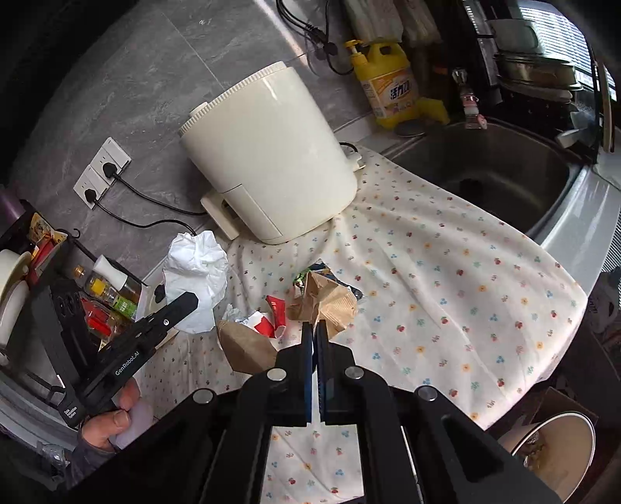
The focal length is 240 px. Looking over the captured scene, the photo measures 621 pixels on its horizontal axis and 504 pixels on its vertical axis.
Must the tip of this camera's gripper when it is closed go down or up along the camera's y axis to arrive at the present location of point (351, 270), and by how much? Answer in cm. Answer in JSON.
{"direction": "up", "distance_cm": 3.0}

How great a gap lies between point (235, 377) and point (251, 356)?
7.45 inches

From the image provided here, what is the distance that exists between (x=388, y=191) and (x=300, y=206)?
0.463 feet

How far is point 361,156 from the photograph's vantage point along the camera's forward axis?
43.9cm

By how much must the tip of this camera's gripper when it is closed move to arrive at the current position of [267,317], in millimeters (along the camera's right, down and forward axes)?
(-56, 31, 173)

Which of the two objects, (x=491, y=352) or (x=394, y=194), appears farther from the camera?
(x=394, y=194)

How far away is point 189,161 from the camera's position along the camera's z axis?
45.2cm

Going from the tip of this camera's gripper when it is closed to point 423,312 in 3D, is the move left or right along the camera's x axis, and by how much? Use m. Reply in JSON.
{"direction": "right", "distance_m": 0.114}

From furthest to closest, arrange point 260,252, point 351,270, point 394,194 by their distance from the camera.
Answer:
1. point 260,252
2. point 394,194
3. point 351,270

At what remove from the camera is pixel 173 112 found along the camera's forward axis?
36.9 centimetres

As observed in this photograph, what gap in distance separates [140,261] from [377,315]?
2.028 ft

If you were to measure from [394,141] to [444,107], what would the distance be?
0.504 feet

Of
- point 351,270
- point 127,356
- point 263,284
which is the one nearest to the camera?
point 127,356

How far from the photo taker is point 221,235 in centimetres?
52.4

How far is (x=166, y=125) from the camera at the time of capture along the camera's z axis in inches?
14.95

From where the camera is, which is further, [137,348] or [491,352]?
[491,352]

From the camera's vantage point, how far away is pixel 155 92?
0.322 metres

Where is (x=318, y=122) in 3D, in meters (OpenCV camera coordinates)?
(0.011, -0.198, 0.288)

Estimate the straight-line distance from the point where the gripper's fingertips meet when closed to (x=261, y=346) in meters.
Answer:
0.036

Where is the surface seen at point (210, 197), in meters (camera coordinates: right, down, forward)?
(-0.181, -0.124, 0.393)

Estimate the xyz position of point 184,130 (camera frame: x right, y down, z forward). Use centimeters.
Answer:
(-16.8, -18.1, 24.8)

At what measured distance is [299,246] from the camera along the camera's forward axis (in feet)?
1.232

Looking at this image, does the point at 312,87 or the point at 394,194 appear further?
the point at 312,87

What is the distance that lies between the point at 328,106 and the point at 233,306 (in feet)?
1.590

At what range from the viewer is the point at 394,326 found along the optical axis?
8.98 inches

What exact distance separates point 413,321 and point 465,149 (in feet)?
1.518

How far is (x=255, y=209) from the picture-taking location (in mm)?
340
